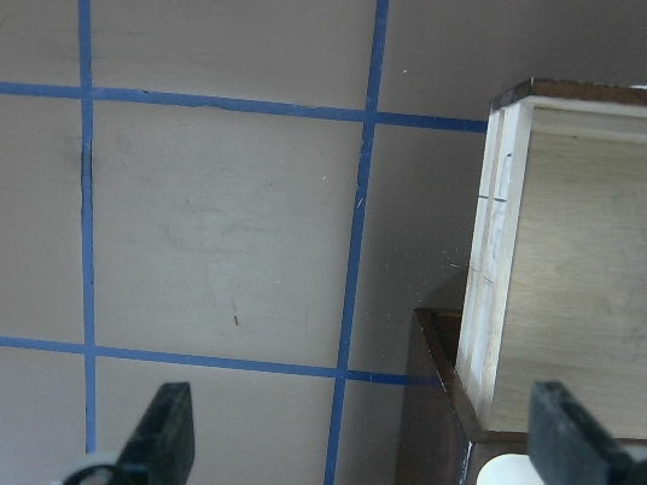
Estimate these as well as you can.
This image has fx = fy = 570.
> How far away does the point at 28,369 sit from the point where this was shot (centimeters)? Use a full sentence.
Looking through the camera, the point at 28,369 is about 53.4 centimeters away.
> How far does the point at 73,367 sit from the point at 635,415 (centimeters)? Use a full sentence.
Measured in 3D, the distance from the point at 635,415 to the point at 73,367 is 47.5 centimeters.
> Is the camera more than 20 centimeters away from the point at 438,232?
Yes.
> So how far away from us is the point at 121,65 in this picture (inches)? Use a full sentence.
The point at 121,65 sits 18.4 inches from the camera.
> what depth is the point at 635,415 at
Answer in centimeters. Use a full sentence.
The depth of the point at 635,415 is 38.6 centimeters.
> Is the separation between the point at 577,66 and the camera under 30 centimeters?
No.
